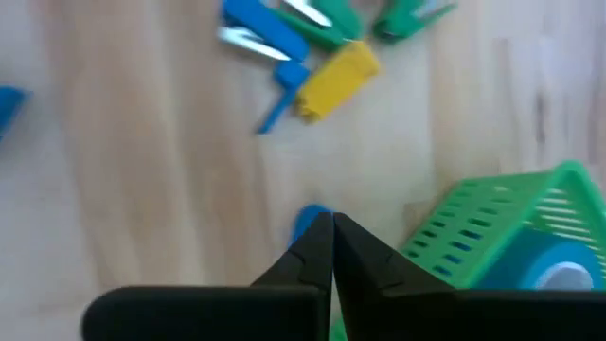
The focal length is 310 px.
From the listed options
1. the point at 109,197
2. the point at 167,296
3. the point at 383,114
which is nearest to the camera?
the point at 167,296

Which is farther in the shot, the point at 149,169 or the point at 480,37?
the point at 480,37

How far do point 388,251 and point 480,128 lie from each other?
0.462ft

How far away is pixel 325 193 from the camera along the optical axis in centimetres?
15.7

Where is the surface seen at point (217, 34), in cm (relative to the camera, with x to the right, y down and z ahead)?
(-3.8, -6.0, 13.5)

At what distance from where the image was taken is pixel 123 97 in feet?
0.421

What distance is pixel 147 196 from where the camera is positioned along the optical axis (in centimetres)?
13.5

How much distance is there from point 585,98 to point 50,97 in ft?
0.963

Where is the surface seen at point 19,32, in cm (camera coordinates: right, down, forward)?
(-10.8, -5.3, 11.7)

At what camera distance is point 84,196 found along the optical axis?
0.423 ft

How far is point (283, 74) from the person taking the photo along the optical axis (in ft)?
0.429

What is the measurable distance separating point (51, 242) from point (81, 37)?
86mm

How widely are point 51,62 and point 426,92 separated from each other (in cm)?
17.2

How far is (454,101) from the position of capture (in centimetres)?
17.1

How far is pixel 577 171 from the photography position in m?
0.124

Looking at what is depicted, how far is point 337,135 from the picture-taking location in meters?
0.155

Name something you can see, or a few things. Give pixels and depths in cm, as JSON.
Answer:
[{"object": "green bin", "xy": [501, 227], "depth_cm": 12.9}]

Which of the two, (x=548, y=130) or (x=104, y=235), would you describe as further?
(x=548, y=130)
